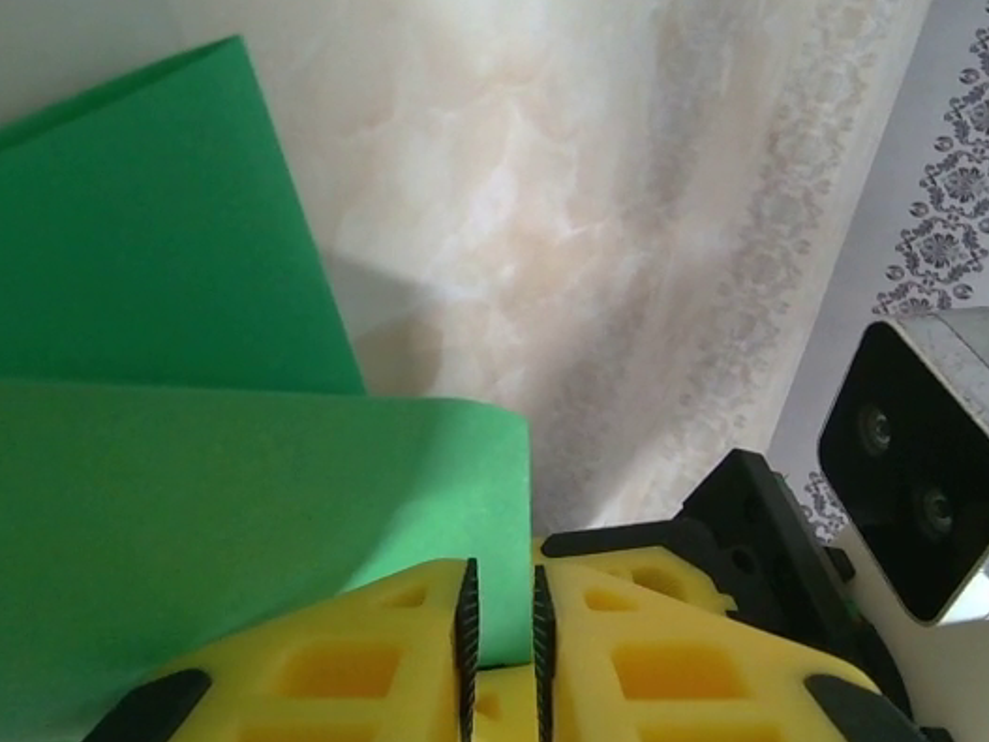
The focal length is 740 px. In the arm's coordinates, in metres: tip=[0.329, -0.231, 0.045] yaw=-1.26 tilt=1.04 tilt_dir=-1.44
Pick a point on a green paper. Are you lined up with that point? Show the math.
Green paper: at (104, 528)
Spot straight below the gripper: (442, 562)
Gap right in the image ≈ -0.032 m
Gap up in the image ≈ 0.034 m
Image right, in the arm's axes = (cos(yaw), sin(yaw)) = (cos(-1.26), sin(-1.26)) = (0.306, -0.952)
Image up, in the arm's axes = (-sin(yaw), cos(yaw)) = (0.952, 0.306)
Move = gap right * image right + gap up * image up = -0.032 * (0.306, -0.952) + 0.034 * (0.952, 0.306) = (0.023, 0.041) m
Goal = tip + move = (0.329, -0.231) + (0.023, 0.041) = (0.352, -0.190) m
Distance to move = sqrt(0.023^2 + 0.041^2) = 0.047 m
Lined up (within 0.02 m)? 0.047 >= 0.02, so no
